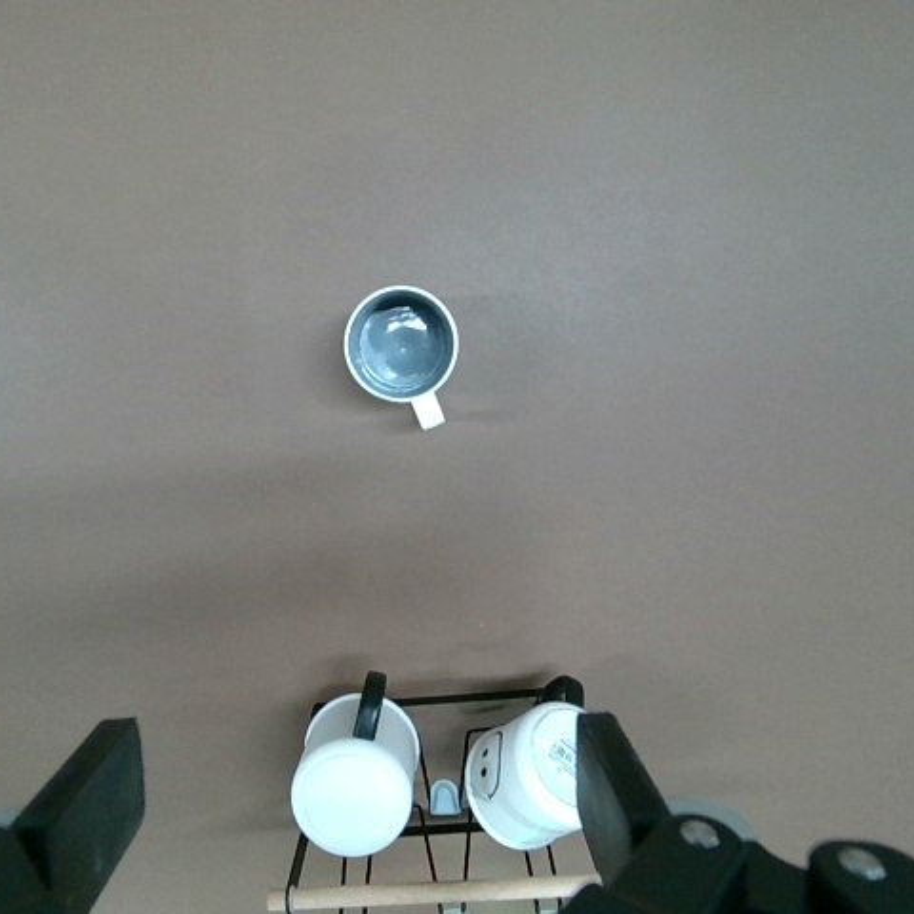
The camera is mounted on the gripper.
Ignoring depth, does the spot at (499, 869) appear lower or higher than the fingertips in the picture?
lower
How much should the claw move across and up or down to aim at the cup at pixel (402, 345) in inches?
0.4 inches to the right; 4.0 inches up
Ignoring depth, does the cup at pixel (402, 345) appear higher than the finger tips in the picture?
yes
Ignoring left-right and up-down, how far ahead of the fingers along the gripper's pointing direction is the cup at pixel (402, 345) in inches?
roughly 17.0 inches
